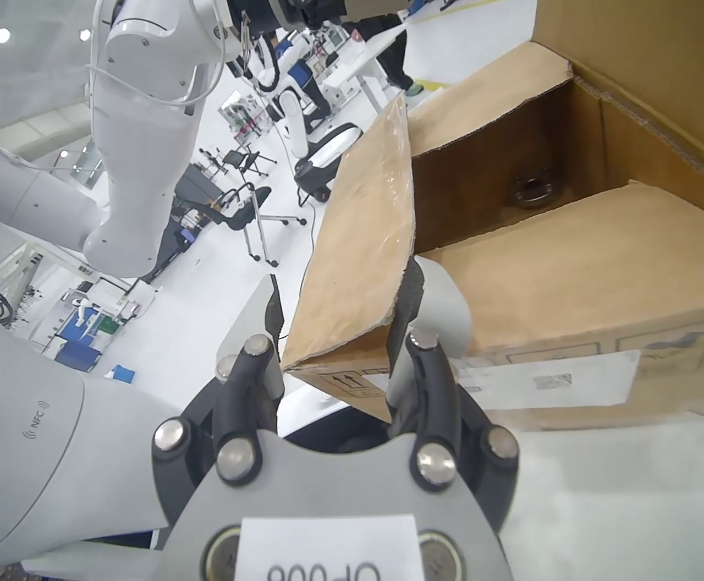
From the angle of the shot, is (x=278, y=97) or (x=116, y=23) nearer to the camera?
(x=116, y=23)

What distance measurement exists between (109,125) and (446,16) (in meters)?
5.115

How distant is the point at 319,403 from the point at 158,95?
666 mm

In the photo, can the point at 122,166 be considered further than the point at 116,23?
Yes

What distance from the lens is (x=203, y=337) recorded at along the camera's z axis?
2304 millimetres

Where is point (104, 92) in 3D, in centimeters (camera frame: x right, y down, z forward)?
(-23.9, -19.3, 24.6)

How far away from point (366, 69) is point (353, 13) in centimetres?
208.9

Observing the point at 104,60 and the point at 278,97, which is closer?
the point at 104,60

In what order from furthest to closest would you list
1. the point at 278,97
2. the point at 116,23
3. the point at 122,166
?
the point at 278,97 → the point at 122,166 → the point at 116,23

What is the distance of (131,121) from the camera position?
266 millimetres

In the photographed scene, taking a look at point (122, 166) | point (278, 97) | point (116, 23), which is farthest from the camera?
point (278, 97)

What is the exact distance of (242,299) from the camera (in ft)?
7.484

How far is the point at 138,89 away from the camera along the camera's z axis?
250 millimetres

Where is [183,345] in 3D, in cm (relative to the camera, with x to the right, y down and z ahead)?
(-147.5, 57.8, 245.8)

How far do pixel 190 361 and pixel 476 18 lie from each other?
15.027 feet

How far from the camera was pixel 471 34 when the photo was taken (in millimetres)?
2515

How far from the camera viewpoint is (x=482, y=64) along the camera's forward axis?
2.007m

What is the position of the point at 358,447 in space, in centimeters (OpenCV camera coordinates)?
(4.0, 40.8, 65.1)

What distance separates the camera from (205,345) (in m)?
2.210

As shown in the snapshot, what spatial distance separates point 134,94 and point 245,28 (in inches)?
5.24

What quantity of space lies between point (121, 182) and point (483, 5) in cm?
448.3

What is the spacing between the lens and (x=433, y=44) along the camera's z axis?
3075 millimetres

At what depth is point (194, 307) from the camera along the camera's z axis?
2.837 meters
